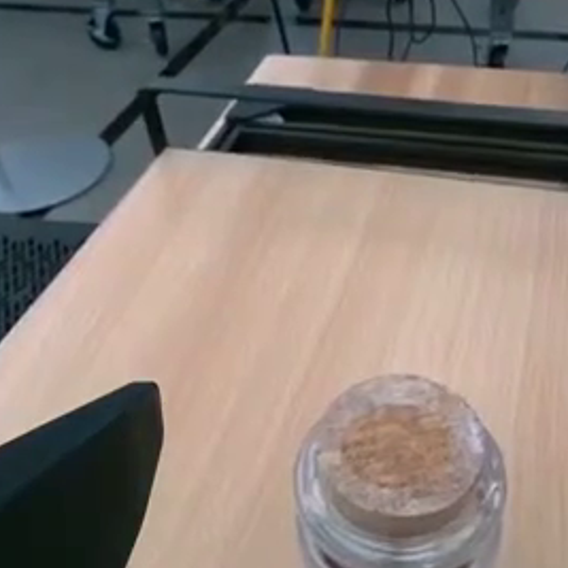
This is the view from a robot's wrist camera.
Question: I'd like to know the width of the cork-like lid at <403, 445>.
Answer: about 2.9 cm

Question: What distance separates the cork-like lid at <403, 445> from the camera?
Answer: about 12.0 cm

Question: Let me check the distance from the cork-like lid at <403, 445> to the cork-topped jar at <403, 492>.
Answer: about 0.9 cm

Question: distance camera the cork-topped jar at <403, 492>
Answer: about 11.4 cm

